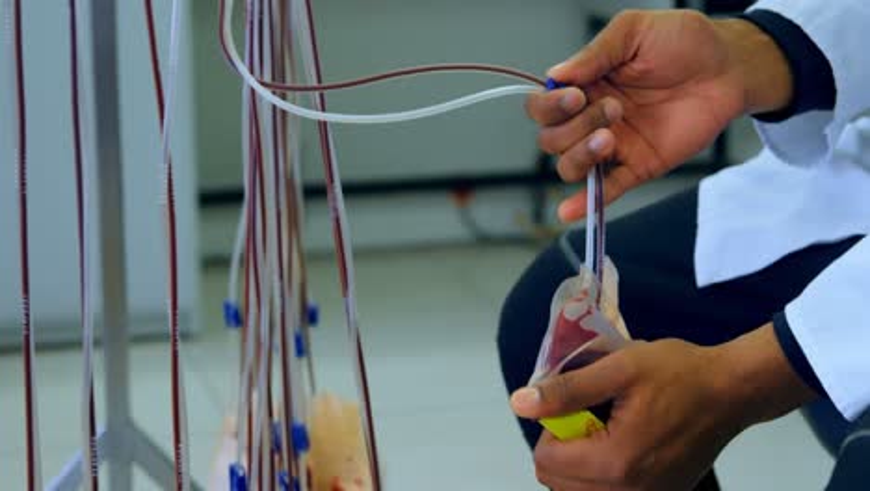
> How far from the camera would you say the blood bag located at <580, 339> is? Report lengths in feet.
5.1 feet
